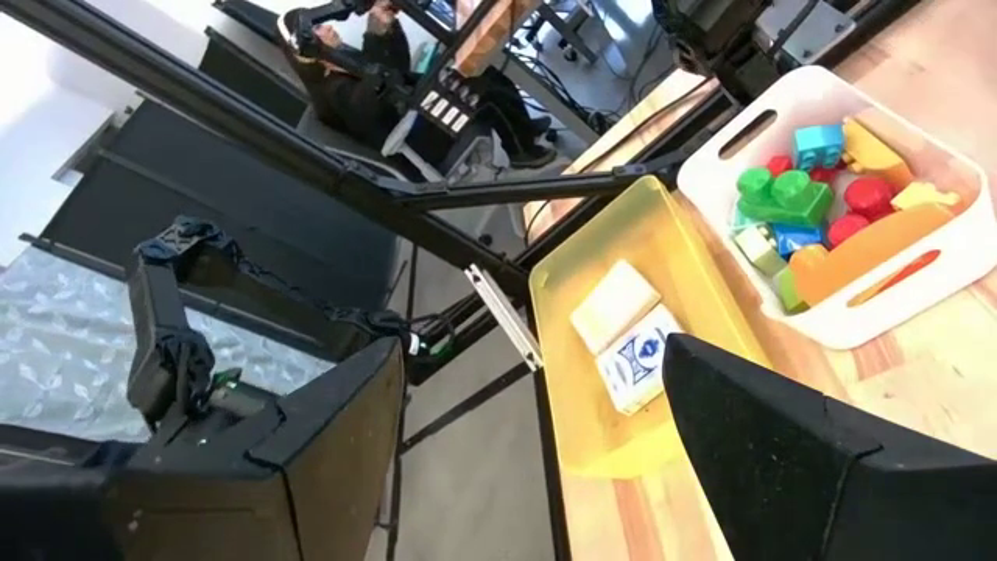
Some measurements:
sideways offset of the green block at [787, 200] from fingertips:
0.211m right
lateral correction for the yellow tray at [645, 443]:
Right
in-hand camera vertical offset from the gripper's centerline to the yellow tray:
0.207m down
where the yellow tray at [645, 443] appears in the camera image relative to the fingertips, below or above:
Below
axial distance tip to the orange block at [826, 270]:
0.226m
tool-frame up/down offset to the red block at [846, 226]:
0.037m down
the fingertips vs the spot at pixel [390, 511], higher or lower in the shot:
Higher
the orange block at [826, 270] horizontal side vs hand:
Right
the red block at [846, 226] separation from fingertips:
0.351m
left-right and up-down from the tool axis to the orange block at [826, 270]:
0.213m right, 0.060m down
